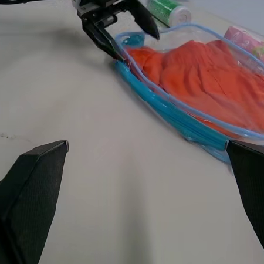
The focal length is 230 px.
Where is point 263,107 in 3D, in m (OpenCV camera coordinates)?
(0.170, -0.032, 0.298)

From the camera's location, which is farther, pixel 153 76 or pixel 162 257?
pixel 153 76

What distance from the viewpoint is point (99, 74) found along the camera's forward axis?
318 mm

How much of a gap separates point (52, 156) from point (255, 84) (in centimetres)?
31.6

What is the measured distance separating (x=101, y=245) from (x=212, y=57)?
0.310m

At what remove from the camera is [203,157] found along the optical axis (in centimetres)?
24.5

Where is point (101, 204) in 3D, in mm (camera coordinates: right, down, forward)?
(-24, 57, 181)

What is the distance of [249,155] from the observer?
84mm

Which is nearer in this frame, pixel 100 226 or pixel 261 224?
pixel 261 224

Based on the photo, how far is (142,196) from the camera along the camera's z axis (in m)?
0.193

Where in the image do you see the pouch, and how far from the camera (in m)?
(179, 121), 0.245 m

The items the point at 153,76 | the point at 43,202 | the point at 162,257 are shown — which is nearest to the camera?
the point at 43,202

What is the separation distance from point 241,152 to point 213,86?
241 mm

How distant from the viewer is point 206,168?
0.233m

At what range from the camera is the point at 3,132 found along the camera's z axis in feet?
0.696

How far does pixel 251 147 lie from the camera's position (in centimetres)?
8.7

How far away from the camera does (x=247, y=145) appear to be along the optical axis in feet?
0.299

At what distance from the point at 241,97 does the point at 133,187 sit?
205 millimetres
